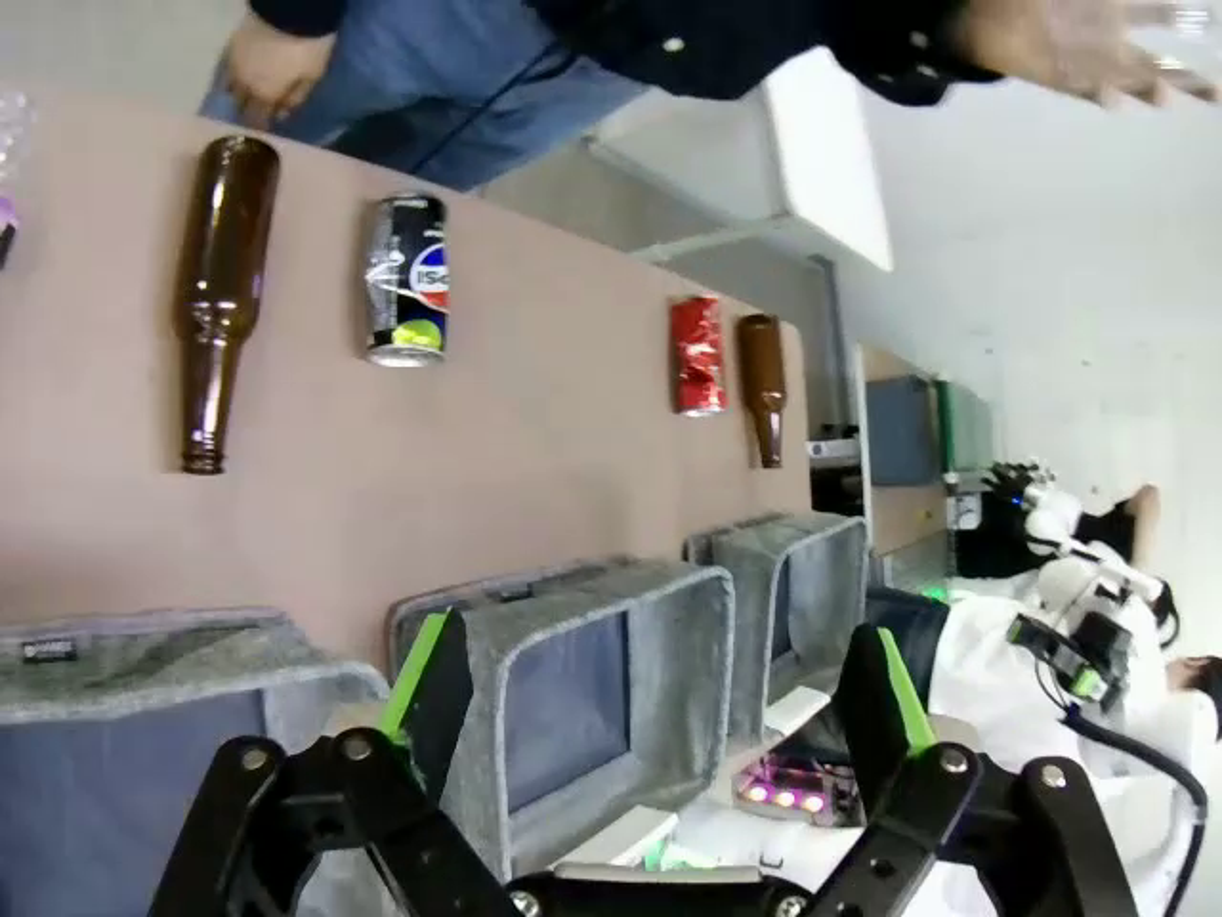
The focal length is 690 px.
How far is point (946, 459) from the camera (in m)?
1.814
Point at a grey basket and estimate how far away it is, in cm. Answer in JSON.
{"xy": [774, 543], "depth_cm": 71.4}
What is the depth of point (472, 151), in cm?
63.9
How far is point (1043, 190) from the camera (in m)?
2.446
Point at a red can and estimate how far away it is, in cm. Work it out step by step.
Pixel: (695, 356)
Edges: (691, 299), (701, 415)
Apparent size = sqrt((701 - 691)**2 + (415 - 299)**2) = 116 px
Real size ~ 12.5 cm
Distance = focal length * real size / apparent size = 690 * 12.5 / 116 = 74.4 cm
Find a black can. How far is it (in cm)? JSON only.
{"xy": [403, 283], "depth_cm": 43.3}
